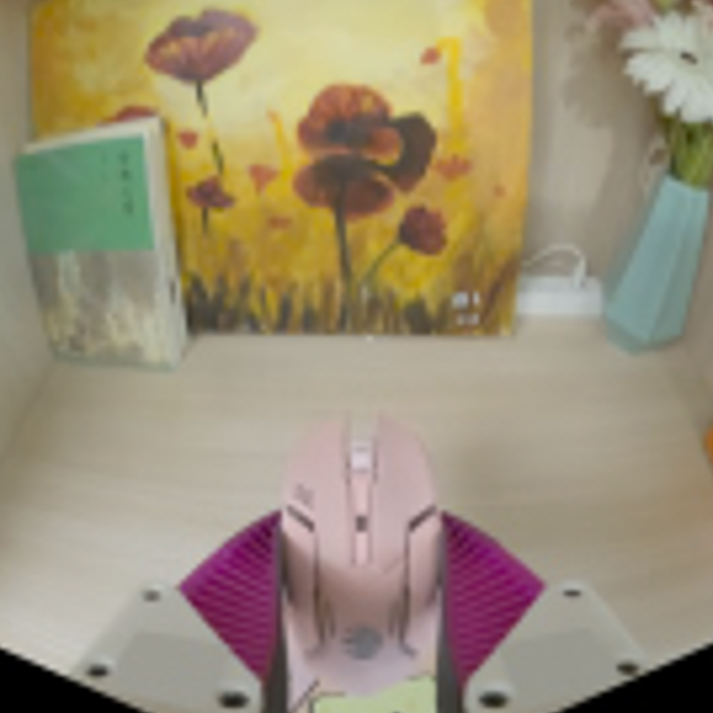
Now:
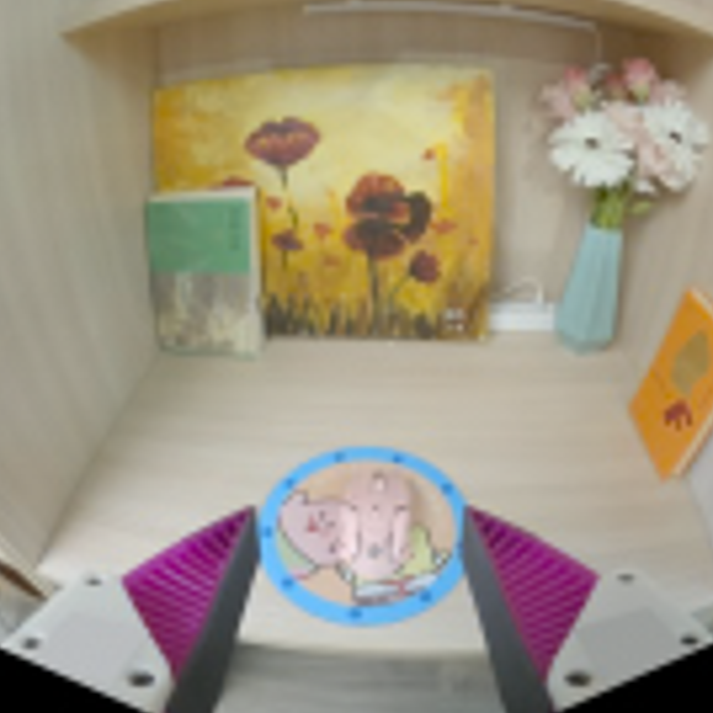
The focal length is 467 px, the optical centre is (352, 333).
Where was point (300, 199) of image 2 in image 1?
[227, 130]
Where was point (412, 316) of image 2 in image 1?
[403, 303]
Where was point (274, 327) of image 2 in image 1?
[198, 321]
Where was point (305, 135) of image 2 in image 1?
[235, 32]
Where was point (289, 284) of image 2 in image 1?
[217, 259]
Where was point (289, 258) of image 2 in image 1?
[213, 219]
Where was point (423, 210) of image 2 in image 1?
[420, 141]
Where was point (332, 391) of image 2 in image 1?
[283, 427]
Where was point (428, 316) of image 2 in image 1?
[427, 303]
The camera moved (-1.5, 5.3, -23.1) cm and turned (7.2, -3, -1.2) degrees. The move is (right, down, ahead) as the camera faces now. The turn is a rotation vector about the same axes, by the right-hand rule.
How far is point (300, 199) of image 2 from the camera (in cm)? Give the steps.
Same point in image 1: (227, 130)
Lens distortion: too large to triangulate
Depth: about 63.4 cm
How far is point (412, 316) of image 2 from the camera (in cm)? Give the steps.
Same point in image 1: (403, 303)
Lens distortion: small
Without the rotation = (403, 303) rotated by (-7.2, 3, 1.2) degrees = (428, 363)
Parallax in y = 363 - 316 = 47 px
Pixels from centre = 363 - 333 = 30 px
Depth = (focal length * move down - pixels from centre * move ahead) / parallax = (467 * 5.3 - 30 * (-23.1)) / 47 = (2475.1 - (-693)) / 47 = 3168.1 / 47 = 67.4 cm
